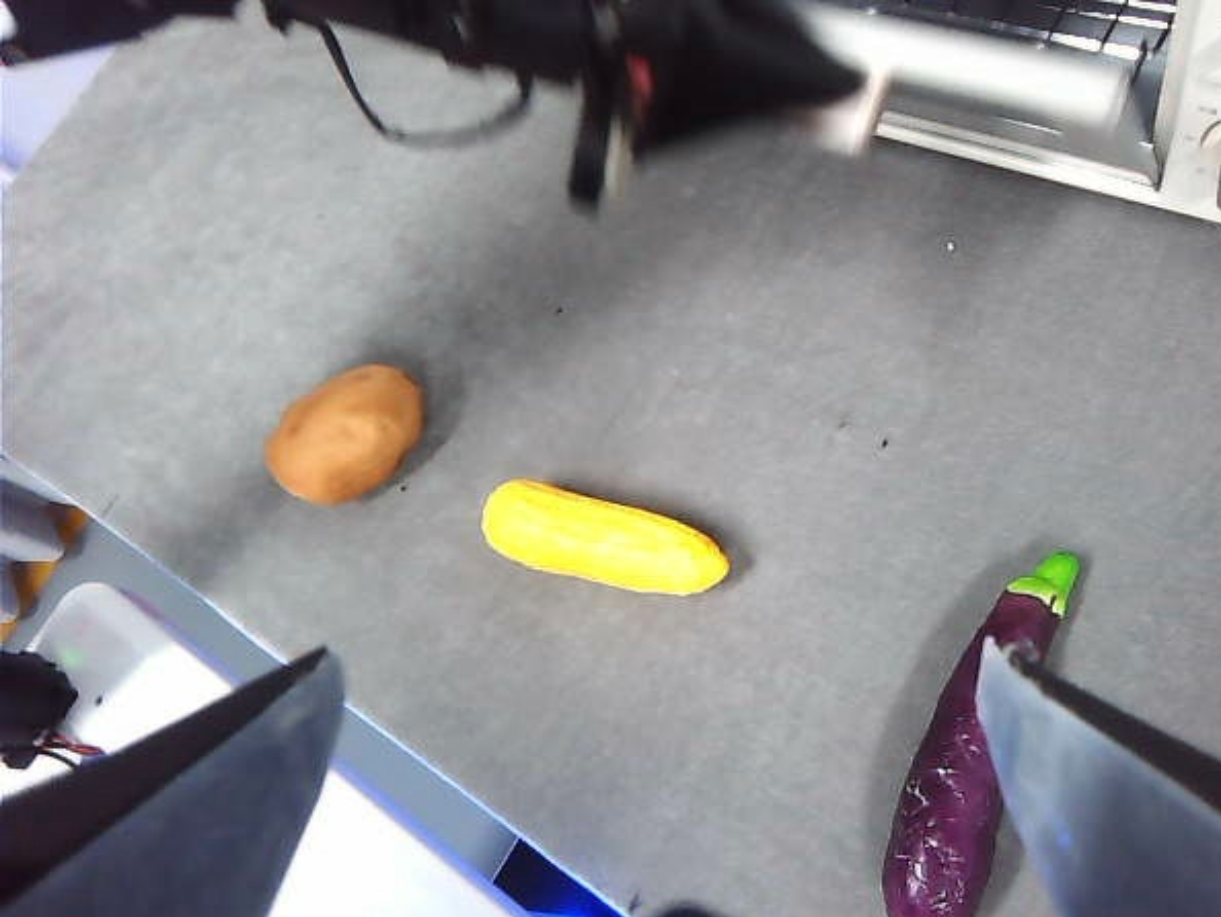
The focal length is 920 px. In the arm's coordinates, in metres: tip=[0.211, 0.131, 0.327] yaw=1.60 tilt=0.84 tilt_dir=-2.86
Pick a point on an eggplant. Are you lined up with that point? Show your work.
Eggplant: at (948, 811)
Spot straight below the gripper: (868, 858)
Gap right in the picture ~ 0.035 m
Gap up in the picture ~ 0.016 m
Picture right, in the arm's axes = (cos(yaw), sin(yaw)) = (cos(1.60), sin(1.60)) = (-0.029, 1.000)
Picture up, in the arm's axes = (-sin(yaw), cos(yaw)) = (-1.000, -0.029)
Move = gap right * picture right + gap up * picture up = 0.035 * (-0.029, 1.000) + 0.016 * (-1.000, -0.029) = (-0.017, 0.035) m
New position = tip + move = (0.211, 0.131) + (-0.017, 0.035) = (0.194, 0.166) m
Length of the move = sqrt((-0.017)**2 + 0.035**2) = 0.039 m
Lined up (within 0.02 m)? 0.039 >= 0.02, so no
